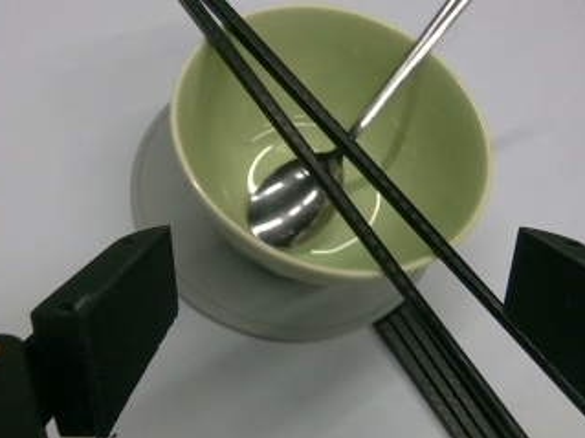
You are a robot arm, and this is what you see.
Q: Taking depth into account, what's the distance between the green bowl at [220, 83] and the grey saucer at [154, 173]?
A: 2.3 in
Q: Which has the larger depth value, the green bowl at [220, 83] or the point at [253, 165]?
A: the point at [253, 165]
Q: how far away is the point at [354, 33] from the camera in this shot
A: 7.0 in
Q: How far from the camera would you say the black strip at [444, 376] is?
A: 7.0 in
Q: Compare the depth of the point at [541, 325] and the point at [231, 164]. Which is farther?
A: the point at [231, 164]
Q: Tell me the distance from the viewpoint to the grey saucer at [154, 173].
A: 7.8 in
